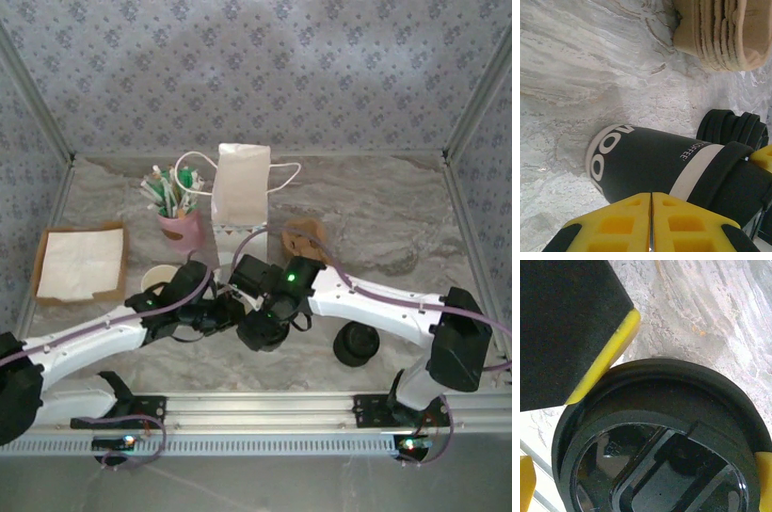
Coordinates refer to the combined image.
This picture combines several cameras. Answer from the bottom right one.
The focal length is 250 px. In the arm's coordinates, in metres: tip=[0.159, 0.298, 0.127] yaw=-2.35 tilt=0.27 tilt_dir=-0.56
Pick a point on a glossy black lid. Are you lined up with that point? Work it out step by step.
Glossy black lid: at (658, 410)
Where the gripper would land: (642, 465)
Error right in the picture ≈ 0.005 m
Error up in the picture ≈ 0.026 m
Picture right, in the arm's axes = (cos(yaw), sin(yaw)) = (cos(-2.35), sin(-2.35)) = (-0.703, -0.711)
Picture up, in the arm's axes = (-sin(yaw), cos(yaw)) = (0.711, -0.703)
Move = error right × picture right + error up × picture up = 0.005 × (-0.703, -0.711) + 0.026 × (0.711, -0.703) = (0.015, -0.022) m
New position = tip + move = (0.159, 0.298) + (0.015, -0.022) = (0.174, 0.276) m
Distance to move = √(0.015² + (-0.022)²) = 0.027 m
Lined up (within 0.02 m)? 0.027 ≥ 0.02, so no
